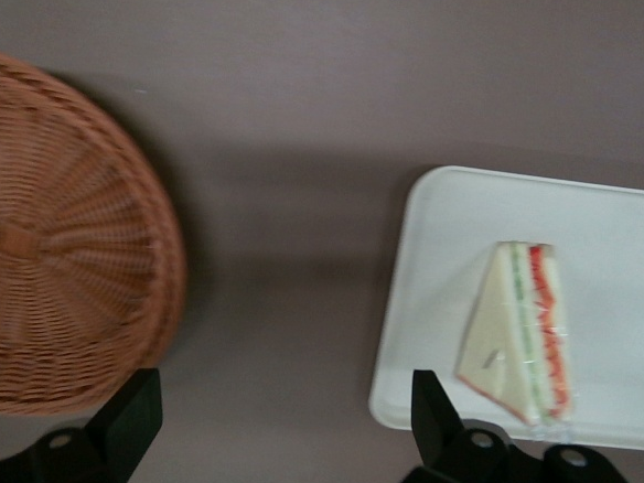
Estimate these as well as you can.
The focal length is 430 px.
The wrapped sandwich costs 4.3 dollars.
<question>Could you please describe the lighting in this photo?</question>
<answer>Dim, with soft shadows</answer>
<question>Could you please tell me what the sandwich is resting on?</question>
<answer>The sandwich is resting on a white tray.</answer>
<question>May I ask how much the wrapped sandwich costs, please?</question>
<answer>4.3 dollars</answer>
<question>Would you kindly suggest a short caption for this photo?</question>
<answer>Sandwich and wicker basket, seen from above</answer>
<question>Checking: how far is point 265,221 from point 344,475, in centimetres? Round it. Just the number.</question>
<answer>30</answer>
